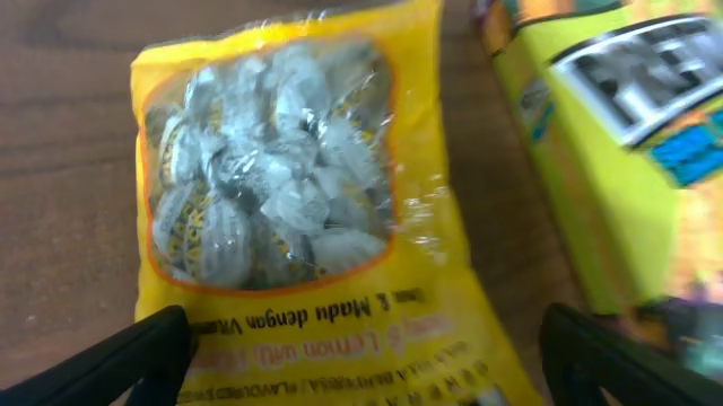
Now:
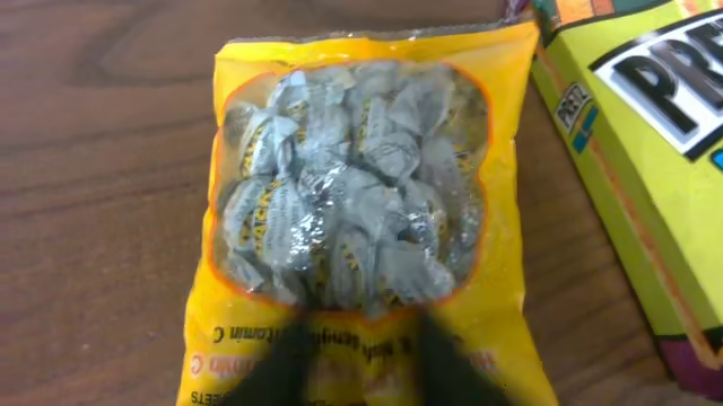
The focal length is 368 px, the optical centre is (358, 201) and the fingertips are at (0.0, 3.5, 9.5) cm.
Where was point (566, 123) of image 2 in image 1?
[524, 116]
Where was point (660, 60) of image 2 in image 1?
[613, 59]
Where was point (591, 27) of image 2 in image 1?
[550, 25]
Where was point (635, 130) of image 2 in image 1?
[584, 123]
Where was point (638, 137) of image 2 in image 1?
[586, 129]
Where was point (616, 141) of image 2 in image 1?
[567, 133]
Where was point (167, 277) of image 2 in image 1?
[123, 249]
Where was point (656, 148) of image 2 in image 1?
[600, 140]
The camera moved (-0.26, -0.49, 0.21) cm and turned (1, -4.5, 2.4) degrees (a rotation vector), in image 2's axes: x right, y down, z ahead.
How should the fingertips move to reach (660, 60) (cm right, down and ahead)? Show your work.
Same point in image 1: (613, 59)
Lens distortion: small
With the camera's turn undone = (613, 59) rotated by (-1, 4.5, -2.4) degrees = (650, 46)
Parallax in y = 46 − 60 = -14 px
Pixels from centre = 46 − 201 = -155 px
Depth = (focal length × move down − pixels from centre × move ahead) ÷ parallax = (368 × (-0.49) − (-155) × 0.21) ÷ (-14) = (-180.32 − (-32.55)) ÷ (-14) = -147.77 ÷ (-14) = 10.6 cm
Right of the camera = (x − centre x) × depth ÷ focal length = (660 − 358) × 10.6 ÷ 368 = 8.7 cm
Down from the camera = (y − centre y) × depth ÷ focal length = (60 − 201) × 10.6 ÷ 368 = -4.1 cm
From the fingertips = (right, down, depth) − fingertips = (8.7, -4.1, 10.6) − (0.0, 3.5, 9.5) = (8.7, -7.6, 1.1) cm
Between the fingers? no
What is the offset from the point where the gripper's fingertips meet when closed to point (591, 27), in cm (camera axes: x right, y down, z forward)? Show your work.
Same point in image 1: (550, 25)
Lens distortion: small
With the camera's turn undone = (550, 25) rotated by (-1, 4.5, -2.4) degrees = (579, 16)
Parallax in x = 579 − 591 = -12 px
Pixels from centre = 579 − 358 = 221 px
Depth = (focal length × move right − pixels from centre × move ahead) ÷ parallax = (368 × (-0.26) − 221 × 0.21) ÷ (-12) = (-95.68 − 46.41) ÷ (-12) = -142.09 ÷ (-12) = 11.8 cm
Right of the camera ≈ 7.6 cm
Down from the camera ≈ -5.7 cm
From the fingertips = (right, down, depth) − fingertips = (7.6, -5.7, 11.8) − (0.0, 3.5, 9.5) = (7.6, -9.2, 2.3) cm
Between the fingers? no
